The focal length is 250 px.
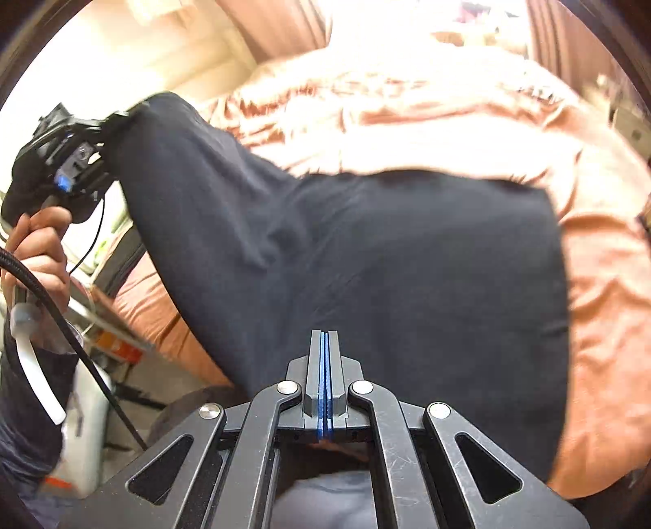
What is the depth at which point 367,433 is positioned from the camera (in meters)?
0.068

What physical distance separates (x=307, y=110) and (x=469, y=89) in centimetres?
49.2

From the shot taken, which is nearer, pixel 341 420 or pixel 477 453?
pixel 477 453

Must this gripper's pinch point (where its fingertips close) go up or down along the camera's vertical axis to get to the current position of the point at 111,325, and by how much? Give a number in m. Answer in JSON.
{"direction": "down", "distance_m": 0.202}

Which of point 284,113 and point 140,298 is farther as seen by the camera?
point 284,113

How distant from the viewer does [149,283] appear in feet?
1.612

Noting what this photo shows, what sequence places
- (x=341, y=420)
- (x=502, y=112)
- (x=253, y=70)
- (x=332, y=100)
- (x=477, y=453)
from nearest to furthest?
(x=477, y=453) < (x=341, y=420) < (x=502, y=112) < (x=332, y=100) < (x=253, y=70)

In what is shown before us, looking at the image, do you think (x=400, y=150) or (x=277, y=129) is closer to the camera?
(x=400, y=150)

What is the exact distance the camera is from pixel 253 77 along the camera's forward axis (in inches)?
41.33

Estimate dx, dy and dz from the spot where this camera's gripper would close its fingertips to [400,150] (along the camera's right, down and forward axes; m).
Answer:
(0.147, -0.278, 0.309)

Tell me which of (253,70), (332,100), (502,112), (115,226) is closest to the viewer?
(502,112)

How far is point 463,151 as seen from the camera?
37.9cm

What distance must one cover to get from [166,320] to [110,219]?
0.929 m

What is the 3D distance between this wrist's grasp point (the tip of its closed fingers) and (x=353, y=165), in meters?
0.424

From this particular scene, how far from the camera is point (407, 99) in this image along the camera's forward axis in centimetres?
52.2

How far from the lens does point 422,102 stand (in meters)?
0.488

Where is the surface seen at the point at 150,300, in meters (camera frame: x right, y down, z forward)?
(-0.359, 0.047, 0.456)

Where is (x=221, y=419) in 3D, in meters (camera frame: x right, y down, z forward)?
(-0.029, 0.041, 0.063)

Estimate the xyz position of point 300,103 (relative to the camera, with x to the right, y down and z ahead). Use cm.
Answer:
(-7.7, -61.3, 76.5)

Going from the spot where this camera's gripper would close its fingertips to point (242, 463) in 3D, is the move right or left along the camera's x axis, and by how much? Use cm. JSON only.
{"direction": "left", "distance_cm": 2.0}

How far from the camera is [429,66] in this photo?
2.162 ft

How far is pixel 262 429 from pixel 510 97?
739 millimetres

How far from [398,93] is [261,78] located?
0.882m

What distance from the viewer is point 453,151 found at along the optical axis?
387mm

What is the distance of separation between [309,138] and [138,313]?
0.577m

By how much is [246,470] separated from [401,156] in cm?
49.0

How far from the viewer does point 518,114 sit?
1.161 ft
